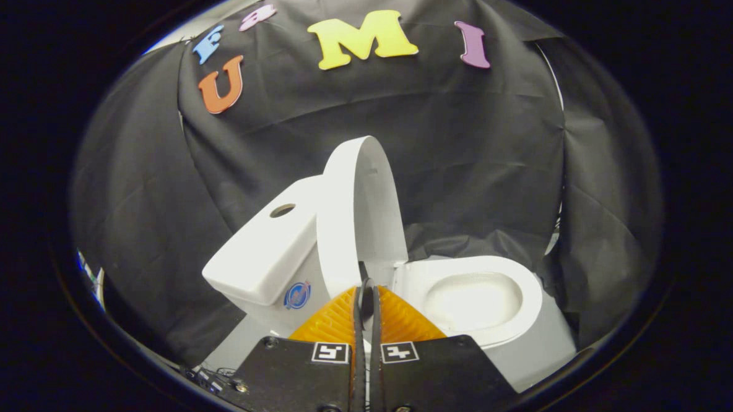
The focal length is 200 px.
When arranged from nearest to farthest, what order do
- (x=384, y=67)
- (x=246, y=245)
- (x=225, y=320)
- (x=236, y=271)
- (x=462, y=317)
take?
(x=236, y=271), (x=246, y=245), (x=462, y=317), (x=384, y=67), (x=225, y=320)

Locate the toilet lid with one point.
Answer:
(355, 213)

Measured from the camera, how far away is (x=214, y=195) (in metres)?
0.921

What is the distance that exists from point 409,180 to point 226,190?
1020mm

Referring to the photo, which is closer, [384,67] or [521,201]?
[384,67]

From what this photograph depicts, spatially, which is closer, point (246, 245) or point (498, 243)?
point (246, 245)

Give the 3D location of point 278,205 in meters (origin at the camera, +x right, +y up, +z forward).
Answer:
(-0.171, 0.001, 0.362)

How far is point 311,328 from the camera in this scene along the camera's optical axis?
0.082 metres

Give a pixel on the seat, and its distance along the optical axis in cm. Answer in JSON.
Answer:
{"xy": [512, 281], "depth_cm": 41.7}

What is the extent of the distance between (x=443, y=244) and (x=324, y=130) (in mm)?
1029

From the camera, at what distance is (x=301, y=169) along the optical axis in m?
0.899

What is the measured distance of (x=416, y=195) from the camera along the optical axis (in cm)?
102.3

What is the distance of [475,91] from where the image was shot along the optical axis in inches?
24.90

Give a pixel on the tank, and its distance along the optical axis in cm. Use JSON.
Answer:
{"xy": [265, 250], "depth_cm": 21.2}

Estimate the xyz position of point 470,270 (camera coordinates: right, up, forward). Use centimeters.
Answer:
(28.7, -20.2, 47.2)

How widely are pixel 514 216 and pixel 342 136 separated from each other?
1026 mm

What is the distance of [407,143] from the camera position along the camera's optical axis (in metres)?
0.841

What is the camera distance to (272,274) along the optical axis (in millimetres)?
181

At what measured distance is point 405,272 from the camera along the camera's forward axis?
52.3cm

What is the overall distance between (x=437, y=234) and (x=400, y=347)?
122.4 cm
